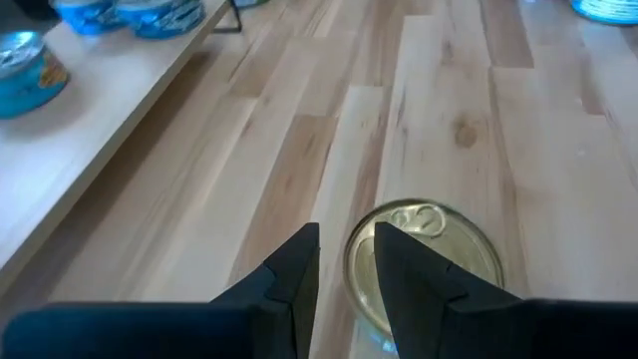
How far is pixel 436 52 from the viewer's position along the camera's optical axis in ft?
1.13

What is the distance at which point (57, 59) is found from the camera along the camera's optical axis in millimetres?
303

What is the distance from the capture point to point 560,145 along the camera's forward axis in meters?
0.25

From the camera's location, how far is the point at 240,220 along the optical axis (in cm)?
24.4

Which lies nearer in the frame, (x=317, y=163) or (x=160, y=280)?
(x=160, y=280)

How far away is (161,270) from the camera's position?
22.5cm

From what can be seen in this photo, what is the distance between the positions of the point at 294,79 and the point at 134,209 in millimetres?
199

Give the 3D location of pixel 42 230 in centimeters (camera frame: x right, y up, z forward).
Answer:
(-18.1, -3.1, 20.7)

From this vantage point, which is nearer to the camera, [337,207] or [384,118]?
[337,207]

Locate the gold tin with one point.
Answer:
[459, 245]

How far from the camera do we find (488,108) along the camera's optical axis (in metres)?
0.29

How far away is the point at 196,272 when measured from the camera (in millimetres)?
221

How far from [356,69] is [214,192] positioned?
19.5 centimetres

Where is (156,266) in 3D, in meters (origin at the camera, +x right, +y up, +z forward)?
(-0.117, -0.060, 0.227)

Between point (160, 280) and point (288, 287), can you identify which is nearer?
point (288, 287)

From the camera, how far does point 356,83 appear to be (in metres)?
0.33

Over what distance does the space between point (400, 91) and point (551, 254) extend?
0.19 metres

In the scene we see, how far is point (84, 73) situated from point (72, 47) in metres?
0.06
